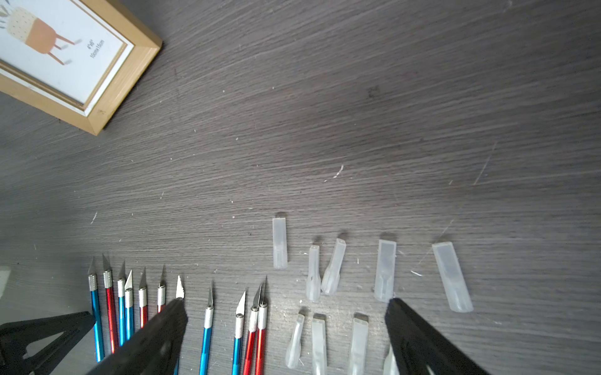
Measured from the camera, the closer of the surface at [72, 273] and the surface at [439, 87] is the surface at [439, 87].
The distance between the lens and the surface at [203, 161] is 0.226 m.
The distance from the camera to the surface at [437, 23] is 0.143 m.
